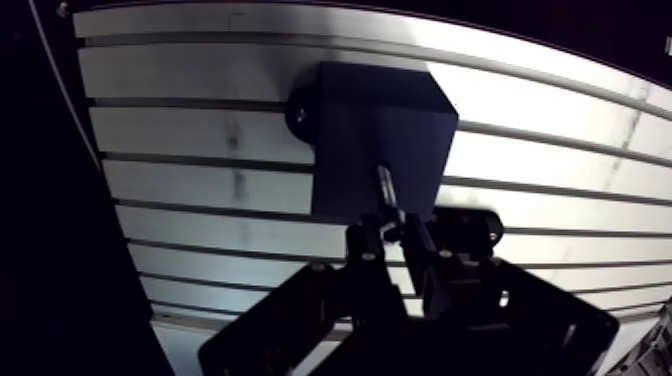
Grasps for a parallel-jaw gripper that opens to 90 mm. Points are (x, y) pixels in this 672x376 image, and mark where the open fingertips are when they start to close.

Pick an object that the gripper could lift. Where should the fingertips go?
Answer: [[80, 142], [107, 149]]

